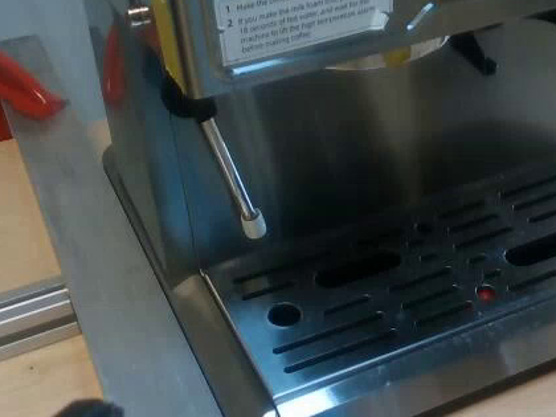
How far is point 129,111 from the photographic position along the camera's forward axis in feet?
1.482

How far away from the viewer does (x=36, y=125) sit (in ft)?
2.134

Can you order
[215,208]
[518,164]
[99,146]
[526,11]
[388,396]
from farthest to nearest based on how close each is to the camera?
1. [99,146]
2. [518,164]
3. [215,208]
4. [388,396]
5. [526,11]

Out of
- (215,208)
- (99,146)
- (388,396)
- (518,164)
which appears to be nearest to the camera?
(388,396)

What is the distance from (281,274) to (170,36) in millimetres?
203

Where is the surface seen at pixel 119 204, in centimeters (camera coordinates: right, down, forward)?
(-10.7, -0.2, 55.6)

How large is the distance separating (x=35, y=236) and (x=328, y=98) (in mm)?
272

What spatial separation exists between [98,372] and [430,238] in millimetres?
211

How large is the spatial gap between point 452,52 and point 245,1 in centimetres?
21.8

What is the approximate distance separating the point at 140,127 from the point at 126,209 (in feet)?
0.420

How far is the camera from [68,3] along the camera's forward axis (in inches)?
44.67

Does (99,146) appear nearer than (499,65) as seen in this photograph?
No

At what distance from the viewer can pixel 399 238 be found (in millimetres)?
493

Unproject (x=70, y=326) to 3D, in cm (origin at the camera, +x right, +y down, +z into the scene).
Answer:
(-13.2, 7.6, 52.0)

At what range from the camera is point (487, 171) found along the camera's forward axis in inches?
21.10

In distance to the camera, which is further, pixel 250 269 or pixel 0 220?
pixel 0 220

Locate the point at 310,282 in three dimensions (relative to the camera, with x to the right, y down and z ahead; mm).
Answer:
(19, 43, 467)

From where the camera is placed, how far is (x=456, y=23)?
1.064ft

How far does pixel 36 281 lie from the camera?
56.9 cm

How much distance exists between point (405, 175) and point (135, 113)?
0.575 ft

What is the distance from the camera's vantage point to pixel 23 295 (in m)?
0.525

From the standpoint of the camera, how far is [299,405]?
39.6 centimetres

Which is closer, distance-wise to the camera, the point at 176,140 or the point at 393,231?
the point at 176,140
